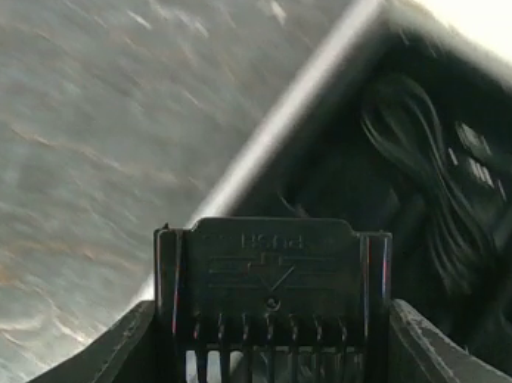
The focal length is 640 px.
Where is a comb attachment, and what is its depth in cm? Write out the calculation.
Pixel: (272, 283)
Opposite edges: (161, 329), (385, 329)
Span in the image = 385 − 161 = 224 px
Actual span ≈ 4.5 cm
Depth = focal length × actual span / span in the image = 640 × 4.5 / 224 = 12.9 cm
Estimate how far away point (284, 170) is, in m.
0.263
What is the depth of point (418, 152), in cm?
29.8
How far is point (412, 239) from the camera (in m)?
0.278
